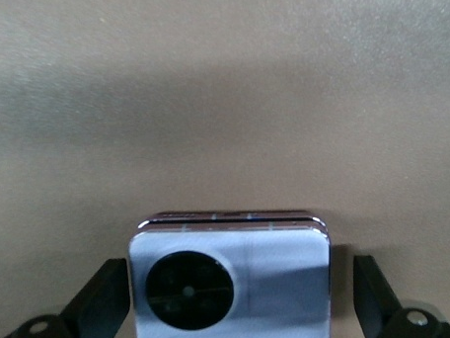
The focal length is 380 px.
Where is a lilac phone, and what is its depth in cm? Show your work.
Position in the image: (230, 286)
Edges: (132, 285), (329, 285)
Size in the image = 329 - 132 = 197 px
True size ~ 7.1 cm
Distance from the camera = focal length * true size / size in the image = 380 * 7.1 / 197 = 13.7 cm
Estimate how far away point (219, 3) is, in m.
0.138
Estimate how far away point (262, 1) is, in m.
0.137
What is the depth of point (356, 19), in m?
0.138
